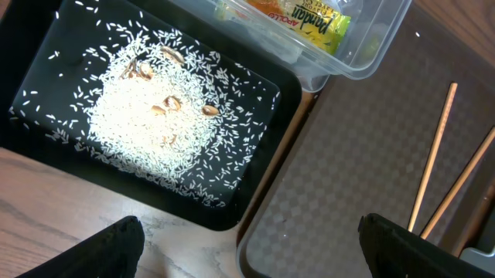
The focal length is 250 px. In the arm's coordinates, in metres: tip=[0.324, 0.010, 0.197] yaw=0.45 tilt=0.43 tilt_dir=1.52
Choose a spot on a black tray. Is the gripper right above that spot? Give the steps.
Black tray: pixel (29, 16)
Going straight down, the gripper lands at: (210, 154)
Error right in the image ≈ -0.168 m
Error up in the image ≈ 0.135 m
Image right, in the arm's axes = (cos(yaw), sin(yaw)) = (cos(0.45), sin(0.45)) = (0.900, 0.435)
Image up, in the arm's axes = (-sin(yaw), cos(yaw)) = (-0.435, 0.900)
Move = error right × image right + error up × image up = -0.168 × (0.900, 0.435) + 0.135 × (-0.435, 0.900) = (-0.210, 0.048) m
New position = tip + move = (0.324, 0.010) + (-0.210, 0.048) = (0.114, 0.058) m
Length of the move = √((-0.210)² + 0.048²) = 0.215 m
Lined up (within 0.02 m)? 0.215 ≥ 0.02, so no
